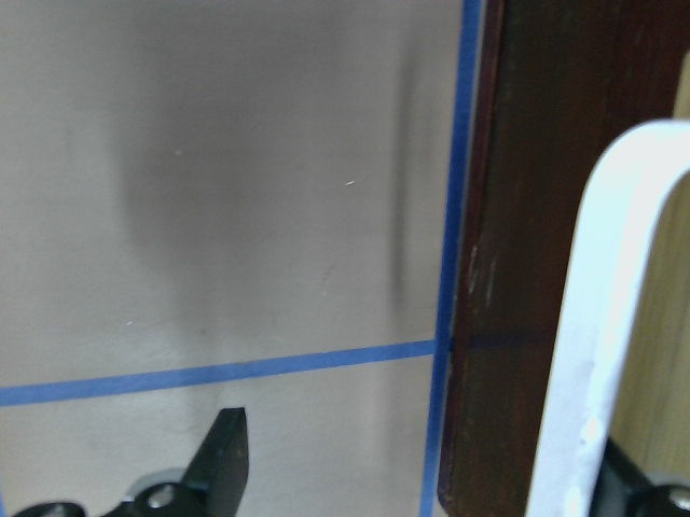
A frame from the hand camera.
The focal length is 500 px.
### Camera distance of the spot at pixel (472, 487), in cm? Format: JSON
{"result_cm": 29.1}

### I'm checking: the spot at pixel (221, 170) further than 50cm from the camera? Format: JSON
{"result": false}

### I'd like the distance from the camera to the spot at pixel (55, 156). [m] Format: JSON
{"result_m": 0.211}

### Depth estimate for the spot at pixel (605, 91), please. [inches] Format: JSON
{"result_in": 7.2}

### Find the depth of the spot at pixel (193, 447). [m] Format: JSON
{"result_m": 0.274}

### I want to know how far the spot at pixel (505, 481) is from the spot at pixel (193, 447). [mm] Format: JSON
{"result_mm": 166}

